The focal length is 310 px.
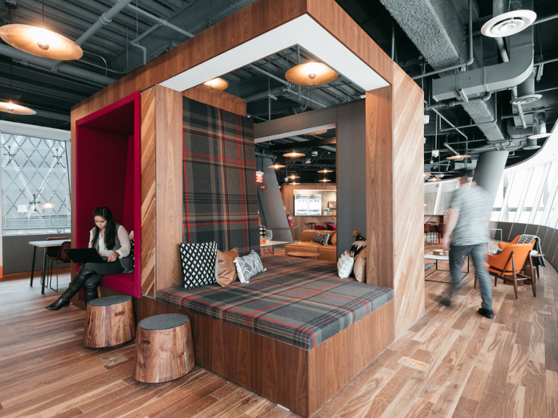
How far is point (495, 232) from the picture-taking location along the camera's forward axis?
45.7ft

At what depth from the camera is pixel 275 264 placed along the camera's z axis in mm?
4473

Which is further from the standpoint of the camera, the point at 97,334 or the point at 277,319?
the point at 97,334

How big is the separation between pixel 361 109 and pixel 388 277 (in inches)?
88.3

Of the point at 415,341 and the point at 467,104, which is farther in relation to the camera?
the point at 467,104

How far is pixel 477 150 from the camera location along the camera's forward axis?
1071 cm

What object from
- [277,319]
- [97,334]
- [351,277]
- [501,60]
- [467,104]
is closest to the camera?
[277,319]

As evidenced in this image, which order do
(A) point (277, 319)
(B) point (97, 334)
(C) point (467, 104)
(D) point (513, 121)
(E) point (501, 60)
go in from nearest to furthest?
(A) point (277, 319) < (B) point (97, 334) < (E) point (501, 60) < (C) point (467, 104) < (D) point (513, 121)

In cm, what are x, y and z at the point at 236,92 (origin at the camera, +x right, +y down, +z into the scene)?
(-92, -252, 675)

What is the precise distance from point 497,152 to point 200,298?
1249 centimetres

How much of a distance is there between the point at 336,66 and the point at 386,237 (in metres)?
1.73

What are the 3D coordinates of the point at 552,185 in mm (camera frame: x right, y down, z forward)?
(8325, -703, 9484)

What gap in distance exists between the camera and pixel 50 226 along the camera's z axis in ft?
25.5

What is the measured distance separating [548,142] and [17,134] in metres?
12.9

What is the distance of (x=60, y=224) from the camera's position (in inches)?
313

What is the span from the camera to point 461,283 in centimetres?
564

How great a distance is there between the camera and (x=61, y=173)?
8.01m

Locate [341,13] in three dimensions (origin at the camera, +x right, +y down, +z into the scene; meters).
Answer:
(0.47, -1.46, 2.33)

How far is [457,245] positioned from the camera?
4.08 meters

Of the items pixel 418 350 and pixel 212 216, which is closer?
pixel 418 350

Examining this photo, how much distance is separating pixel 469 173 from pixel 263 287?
3.03m

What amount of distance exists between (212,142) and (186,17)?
5.59 feet

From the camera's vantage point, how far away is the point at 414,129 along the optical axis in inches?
151
